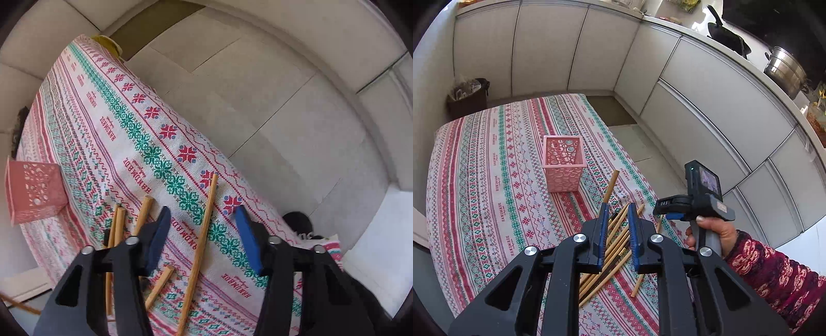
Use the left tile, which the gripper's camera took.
How much more depth does point column 96, row 156 have than the single chopstick near column 200, row 256?
A) 2 cm B) 3 cm
B

How much more depth does point column 178, row 39 have than point column 297, row 176?
A) 16 cm B) 8 cm C) 2 cm D) 4 cm
B

How much more depth does point column 237, row 141 have than point column 142, row 175?
A) 30 cm B) 20 cm C) 14 cm
A

Which lies at a shorter distance from the camera: point column 145, row 185 or point column 291, row 212?
A) point column 145, row 185 B) point column 291, row 212
A

Estimate the real-world distance between point column 291, row 212 and the single chopstick near column 200, row 256.
A) 38 cm B) 74 cm
A

How far apart are point column 145, row 185 and point column 96, row 156 in real space, point to point?
A) 3 cm B) 5 cm C) 2 cm D) 9 cm
D

